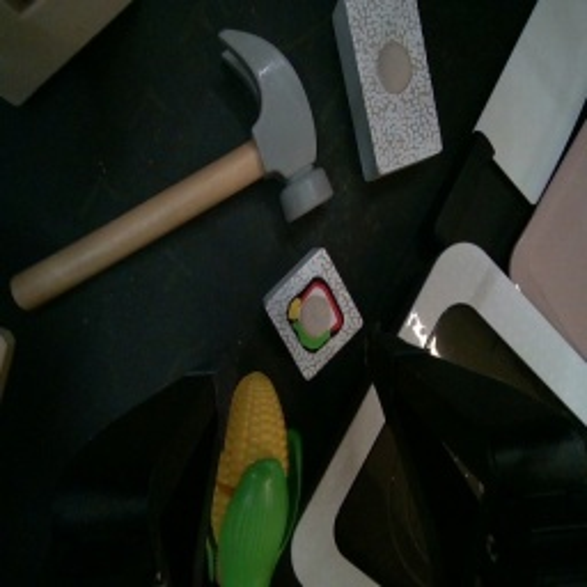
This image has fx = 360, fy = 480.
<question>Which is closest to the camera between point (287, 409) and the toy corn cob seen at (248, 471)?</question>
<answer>the toy corn cob seen at (248, 471)</answer>
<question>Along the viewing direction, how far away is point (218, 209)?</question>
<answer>approximately 18.8 centimeters</answer>
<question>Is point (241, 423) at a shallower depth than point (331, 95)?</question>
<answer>yes</answer>
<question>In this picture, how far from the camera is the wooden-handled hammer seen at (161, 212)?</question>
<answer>approximately 17.1 centimeters</answer>
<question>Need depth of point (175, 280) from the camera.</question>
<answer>approximately 18.8 centimeters</answer>
